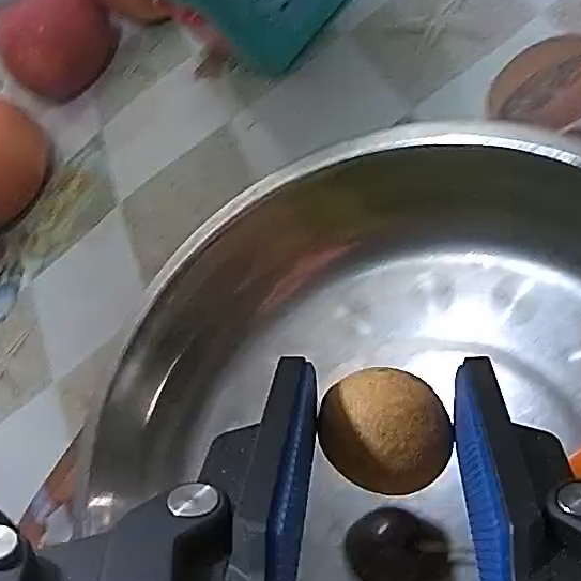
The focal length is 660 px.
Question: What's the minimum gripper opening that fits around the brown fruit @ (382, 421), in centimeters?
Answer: 2.3cm

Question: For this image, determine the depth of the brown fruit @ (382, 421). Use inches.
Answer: 4.5in

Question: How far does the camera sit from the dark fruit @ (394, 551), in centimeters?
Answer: 16.4cm

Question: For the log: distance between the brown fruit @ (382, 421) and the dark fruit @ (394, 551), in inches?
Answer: 3.0in

